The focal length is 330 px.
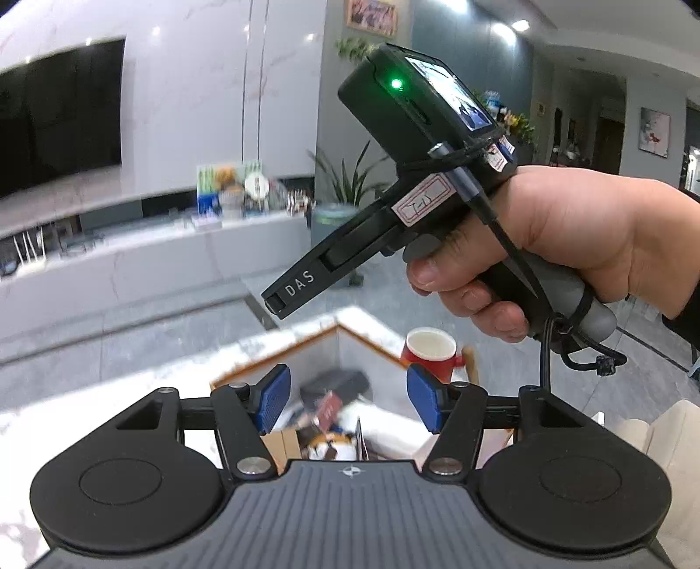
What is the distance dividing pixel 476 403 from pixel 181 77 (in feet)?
6.19

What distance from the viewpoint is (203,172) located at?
156.4cm

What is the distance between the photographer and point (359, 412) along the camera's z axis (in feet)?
1.26

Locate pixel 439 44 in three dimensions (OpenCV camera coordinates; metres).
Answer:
(0.713, -2.061, 2.044)

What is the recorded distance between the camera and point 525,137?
2.81 metres

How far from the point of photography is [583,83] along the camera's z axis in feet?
10.94

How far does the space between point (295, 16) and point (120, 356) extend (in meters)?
2.02

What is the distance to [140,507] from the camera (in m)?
0.04

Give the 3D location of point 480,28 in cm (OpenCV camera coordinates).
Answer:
(122.0, -253.7, 215.7)

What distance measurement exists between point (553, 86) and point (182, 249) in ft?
15.86

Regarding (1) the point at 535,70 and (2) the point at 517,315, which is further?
(1) the point at 535,70

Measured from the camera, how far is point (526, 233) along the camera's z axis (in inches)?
5.22

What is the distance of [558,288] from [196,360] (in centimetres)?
54.6

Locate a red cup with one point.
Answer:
[431,352]

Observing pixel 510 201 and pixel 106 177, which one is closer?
pixel 510 201

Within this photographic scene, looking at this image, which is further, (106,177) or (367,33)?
(367,33)

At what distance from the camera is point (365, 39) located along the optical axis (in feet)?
5.67

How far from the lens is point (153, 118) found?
1.28 meters
